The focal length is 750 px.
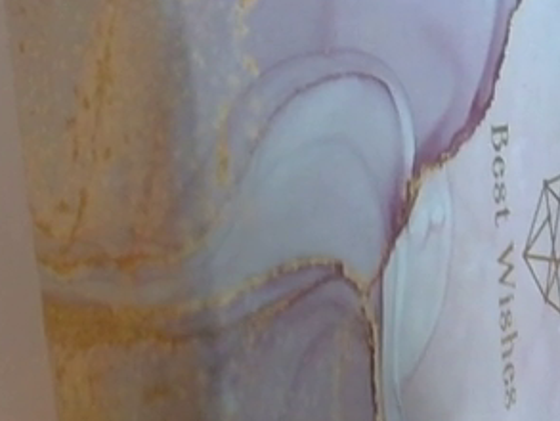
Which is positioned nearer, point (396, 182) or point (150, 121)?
point (150, 121)

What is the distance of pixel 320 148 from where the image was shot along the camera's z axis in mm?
83

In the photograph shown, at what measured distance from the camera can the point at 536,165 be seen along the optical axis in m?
0.12

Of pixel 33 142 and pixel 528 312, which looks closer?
pixel 33 142

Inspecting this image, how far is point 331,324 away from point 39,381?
1.58 inches

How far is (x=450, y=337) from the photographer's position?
0.10 m

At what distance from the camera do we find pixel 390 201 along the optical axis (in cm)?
9.3

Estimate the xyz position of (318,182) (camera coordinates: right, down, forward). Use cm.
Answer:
(0.4, -0.3, 8.3)

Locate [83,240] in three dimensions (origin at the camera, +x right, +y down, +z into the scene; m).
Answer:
(-0.022, 0.003, 0.084)

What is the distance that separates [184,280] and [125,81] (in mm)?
20

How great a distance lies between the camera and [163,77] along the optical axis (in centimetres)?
7.1

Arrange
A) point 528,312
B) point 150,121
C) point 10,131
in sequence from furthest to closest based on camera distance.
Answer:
point 528,312
point 10,131
point 150,121

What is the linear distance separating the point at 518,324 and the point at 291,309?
52 mm

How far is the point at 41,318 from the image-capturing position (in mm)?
94

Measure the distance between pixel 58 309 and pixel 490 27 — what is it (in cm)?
7.1

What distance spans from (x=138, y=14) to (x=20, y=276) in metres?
0.04

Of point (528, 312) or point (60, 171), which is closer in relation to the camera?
point (60, 171)

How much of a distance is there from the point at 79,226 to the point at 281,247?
2.3cm

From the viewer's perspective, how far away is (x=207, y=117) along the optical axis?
72mm

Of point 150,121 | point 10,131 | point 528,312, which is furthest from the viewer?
point 528,312

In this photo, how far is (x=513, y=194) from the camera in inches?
4.54

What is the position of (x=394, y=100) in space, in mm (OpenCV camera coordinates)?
(14, -14, 93)

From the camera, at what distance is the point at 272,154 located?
7.8 cm
